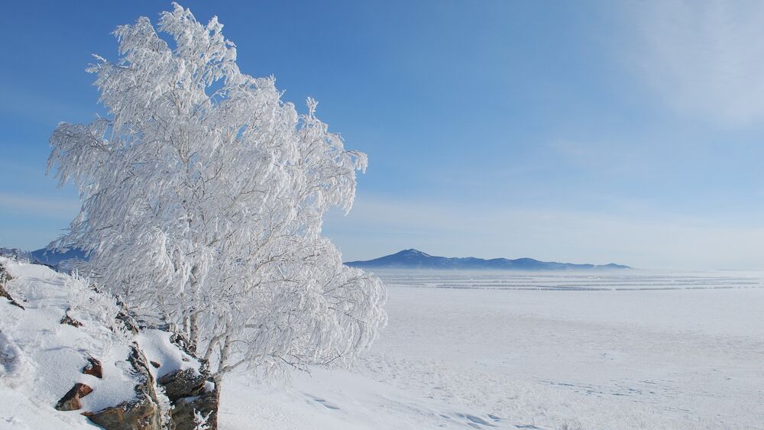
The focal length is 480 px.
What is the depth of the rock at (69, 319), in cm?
550.4
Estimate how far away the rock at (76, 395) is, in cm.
473.8
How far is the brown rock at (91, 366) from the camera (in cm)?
510.2
